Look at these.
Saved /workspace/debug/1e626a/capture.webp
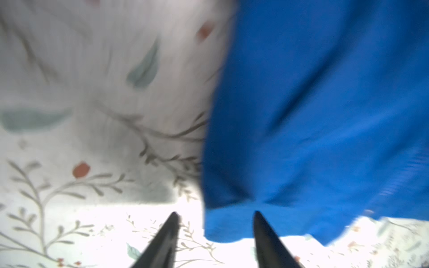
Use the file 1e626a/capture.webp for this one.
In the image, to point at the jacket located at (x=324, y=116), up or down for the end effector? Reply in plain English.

The answer is up.

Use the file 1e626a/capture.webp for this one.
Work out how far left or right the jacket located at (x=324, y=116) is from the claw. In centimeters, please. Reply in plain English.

6.5 centimeters right, roughly.

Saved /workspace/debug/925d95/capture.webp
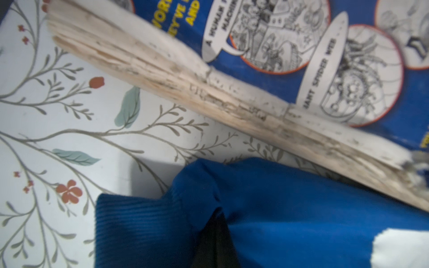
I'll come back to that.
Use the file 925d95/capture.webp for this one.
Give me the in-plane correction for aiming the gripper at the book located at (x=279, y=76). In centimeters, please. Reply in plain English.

Shift it 2.7 centimeters right and 8.0 centimeters up.

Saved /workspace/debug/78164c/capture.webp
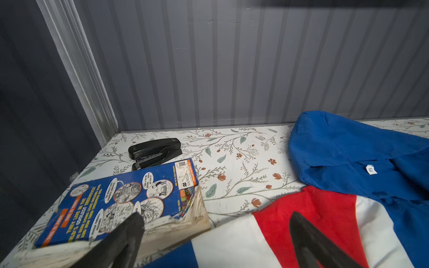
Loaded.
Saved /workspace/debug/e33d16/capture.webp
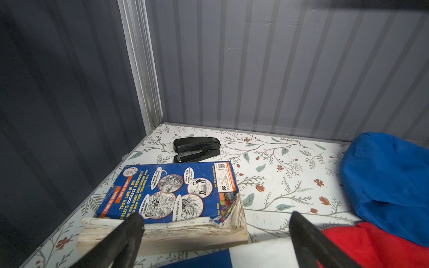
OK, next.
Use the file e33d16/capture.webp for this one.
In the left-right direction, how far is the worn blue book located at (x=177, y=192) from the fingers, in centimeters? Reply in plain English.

My estimate is 5.6 centimeters left.

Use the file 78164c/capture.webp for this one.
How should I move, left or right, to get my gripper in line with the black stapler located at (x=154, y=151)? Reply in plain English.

Should be left.

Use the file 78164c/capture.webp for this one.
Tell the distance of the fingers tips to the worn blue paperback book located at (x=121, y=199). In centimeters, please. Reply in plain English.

Estimated at 18.7 centimeters.

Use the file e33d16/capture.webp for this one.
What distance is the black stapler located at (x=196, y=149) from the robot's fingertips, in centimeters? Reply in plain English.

Something like 21.8 centimeters.

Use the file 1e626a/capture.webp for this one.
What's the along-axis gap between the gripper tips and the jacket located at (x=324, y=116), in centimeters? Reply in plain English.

Looks like 2.0 centimeters.

